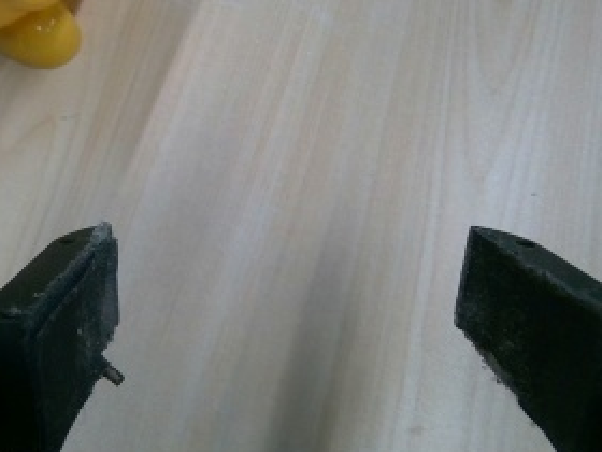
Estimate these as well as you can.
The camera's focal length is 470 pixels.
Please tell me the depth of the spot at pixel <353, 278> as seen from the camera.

6.5 in

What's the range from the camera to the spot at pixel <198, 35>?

7.6 in

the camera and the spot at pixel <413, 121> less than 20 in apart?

Yes

